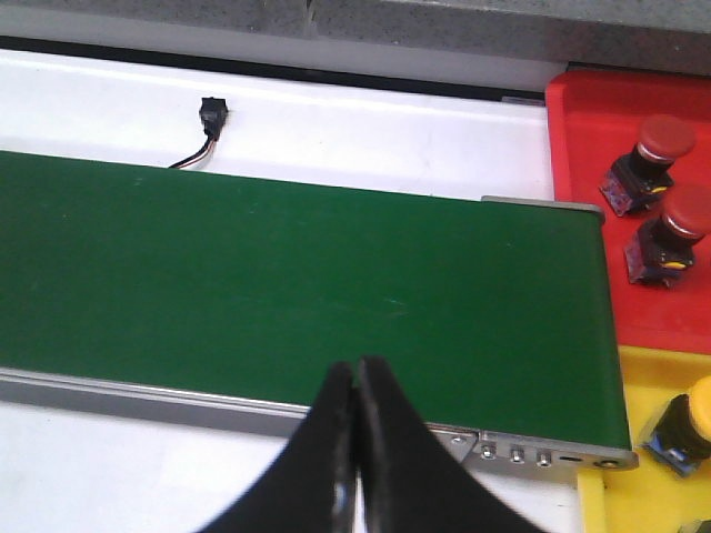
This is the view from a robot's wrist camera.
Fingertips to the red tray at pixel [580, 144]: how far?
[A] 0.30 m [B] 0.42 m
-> B
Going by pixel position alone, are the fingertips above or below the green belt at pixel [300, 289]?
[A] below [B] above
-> A
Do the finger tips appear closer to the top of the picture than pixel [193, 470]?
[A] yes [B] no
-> A
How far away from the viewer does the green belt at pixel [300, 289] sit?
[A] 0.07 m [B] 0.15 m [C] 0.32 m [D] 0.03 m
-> C
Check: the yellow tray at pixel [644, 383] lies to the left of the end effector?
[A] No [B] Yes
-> A
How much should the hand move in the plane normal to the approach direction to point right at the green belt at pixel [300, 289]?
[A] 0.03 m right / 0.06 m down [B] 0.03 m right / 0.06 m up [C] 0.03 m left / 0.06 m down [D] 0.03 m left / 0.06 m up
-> C
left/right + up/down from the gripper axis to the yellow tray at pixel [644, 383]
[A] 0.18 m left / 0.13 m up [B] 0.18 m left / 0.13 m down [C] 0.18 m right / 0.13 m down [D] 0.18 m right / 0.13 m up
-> C
